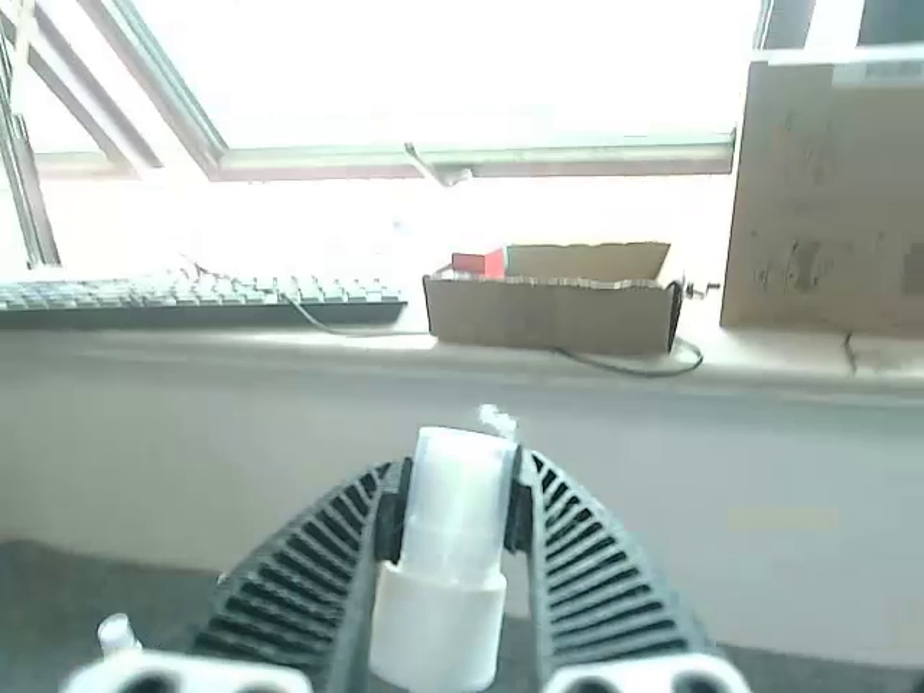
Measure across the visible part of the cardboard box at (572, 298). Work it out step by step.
Real size ≈ 19.0 cm
Opposite edges: (426, 298), (680, 298)
Apparent size = 680 - 426 = 254 px
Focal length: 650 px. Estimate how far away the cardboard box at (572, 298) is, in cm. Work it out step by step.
Depth = focal length × real size / apparent size = 650 × 19.0 / 254 = 48.6 cm
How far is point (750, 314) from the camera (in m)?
0.491
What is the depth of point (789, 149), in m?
0.449
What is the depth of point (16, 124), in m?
0.963
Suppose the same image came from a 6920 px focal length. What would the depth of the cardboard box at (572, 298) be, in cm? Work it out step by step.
Depth = focal length × real size / apparent size = 6920 × 19.0 / 254 = 517.6 cm
